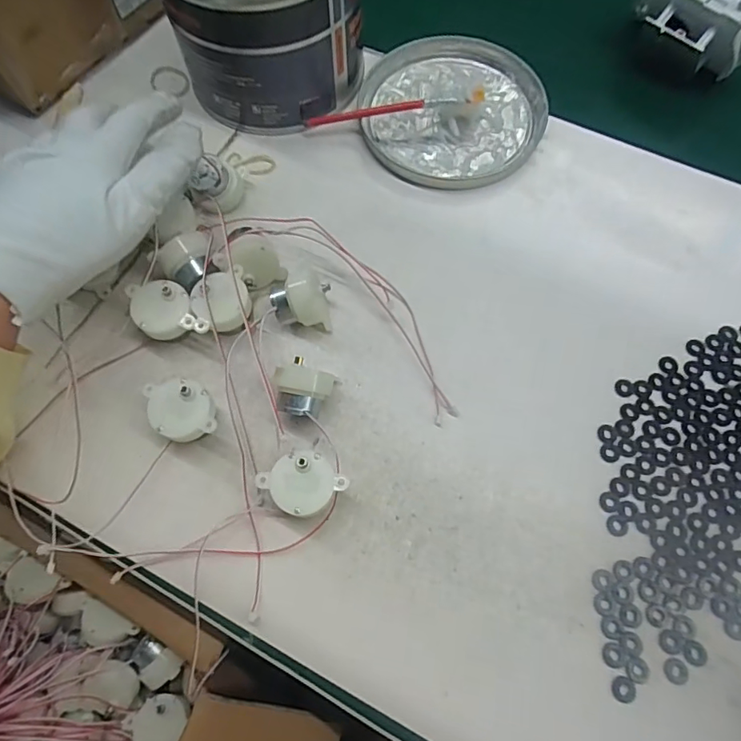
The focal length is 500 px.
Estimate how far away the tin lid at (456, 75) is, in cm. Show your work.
Edges: (356, 104), (548, 104)
Physical size ~ 13.7 cm
Apparent size = 548 - 356 = 192 px
Distance = focal length * physical size / apparent size = 500 * 13.7 / 192 = 35.7 cm
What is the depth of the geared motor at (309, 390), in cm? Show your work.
Edges: (275, 369), (327, 398)
Physical size ~ 3.3 cm
Apparent size = sqrt((327 - 275)**2 + (398 - 369)**2) = 60 px
Distance = focal length * physical size / apparent size = 500 * 3.3 / 60 = 27.5 cm
